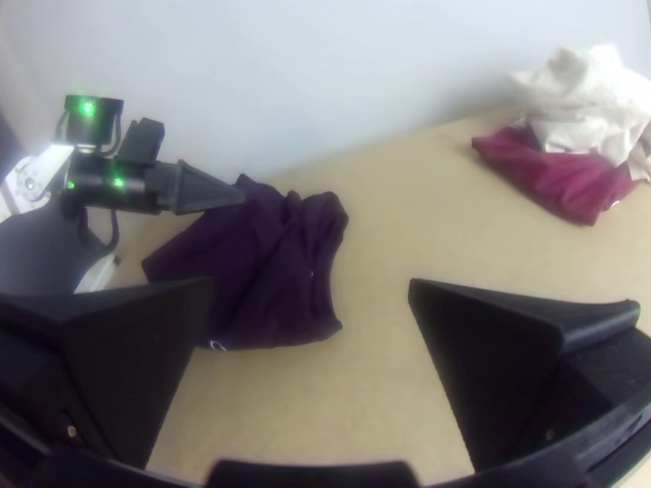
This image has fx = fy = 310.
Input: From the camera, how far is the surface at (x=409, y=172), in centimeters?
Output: 44.0 cm.
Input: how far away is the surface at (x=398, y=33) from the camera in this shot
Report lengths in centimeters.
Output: 47.6 cm.
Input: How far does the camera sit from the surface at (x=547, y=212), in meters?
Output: 0.272 m.
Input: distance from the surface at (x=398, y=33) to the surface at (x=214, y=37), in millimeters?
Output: 390 mm.
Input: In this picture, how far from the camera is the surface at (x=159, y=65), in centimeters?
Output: 59.6 cm.
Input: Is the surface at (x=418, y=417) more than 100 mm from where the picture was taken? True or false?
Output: True.
